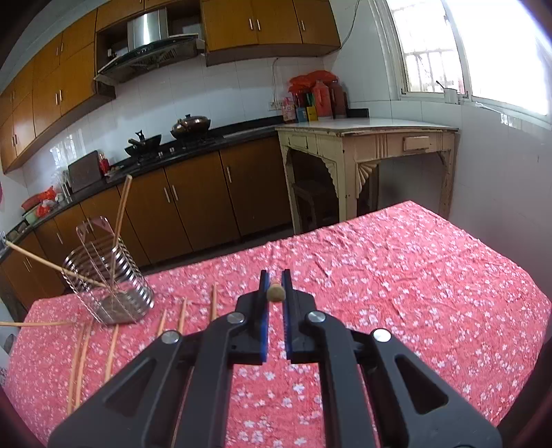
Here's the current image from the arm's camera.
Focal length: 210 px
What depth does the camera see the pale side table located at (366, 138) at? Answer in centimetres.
60.2 cm

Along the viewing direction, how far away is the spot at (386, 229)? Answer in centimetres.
40.1 cm

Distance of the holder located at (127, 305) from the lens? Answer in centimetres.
26.3 cm

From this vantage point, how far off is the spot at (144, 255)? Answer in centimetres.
134.3 cm

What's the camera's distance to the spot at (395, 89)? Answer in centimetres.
104.8 cm

